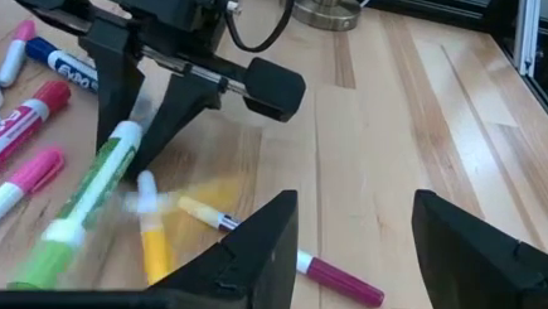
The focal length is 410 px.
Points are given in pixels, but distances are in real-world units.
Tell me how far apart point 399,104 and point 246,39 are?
0.175 m

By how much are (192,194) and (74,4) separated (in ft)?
0.450

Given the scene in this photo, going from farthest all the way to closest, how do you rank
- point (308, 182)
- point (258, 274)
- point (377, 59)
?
1. point (377, 59)
2. point (308, 182)
3. point (258, 274)

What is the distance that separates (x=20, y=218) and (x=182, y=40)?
13.7cm

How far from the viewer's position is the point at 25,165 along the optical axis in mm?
264

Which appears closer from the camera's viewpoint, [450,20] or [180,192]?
[180,192]

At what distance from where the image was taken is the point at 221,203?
27.6 centimetres

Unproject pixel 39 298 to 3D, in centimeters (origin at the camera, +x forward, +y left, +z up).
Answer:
(3.8, 2.0, -1.3)

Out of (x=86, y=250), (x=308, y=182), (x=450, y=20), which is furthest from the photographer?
(x=450, y=20)

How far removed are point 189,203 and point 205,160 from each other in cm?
4.3

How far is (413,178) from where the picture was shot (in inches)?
12.63

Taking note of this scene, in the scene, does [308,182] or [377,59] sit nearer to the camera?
[308,182]

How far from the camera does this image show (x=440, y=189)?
317 millimetres

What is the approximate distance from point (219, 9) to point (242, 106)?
12.0 cm

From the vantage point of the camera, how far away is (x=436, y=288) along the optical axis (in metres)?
0.088

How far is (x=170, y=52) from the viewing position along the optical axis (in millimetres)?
262

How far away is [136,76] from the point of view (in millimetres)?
281

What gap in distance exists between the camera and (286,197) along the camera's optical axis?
0.101 m

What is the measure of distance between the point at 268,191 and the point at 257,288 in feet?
0.742

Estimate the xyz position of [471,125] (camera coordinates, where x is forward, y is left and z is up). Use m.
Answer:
(0.388, -0.198, 0.029)

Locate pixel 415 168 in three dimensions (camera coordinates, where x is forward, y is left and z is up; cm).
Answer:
(33.0, -11.8, -1.2)

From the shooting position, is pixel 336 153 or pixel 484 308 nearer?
pixel 484 308

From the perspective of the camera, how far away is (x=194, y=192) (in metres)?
0.280
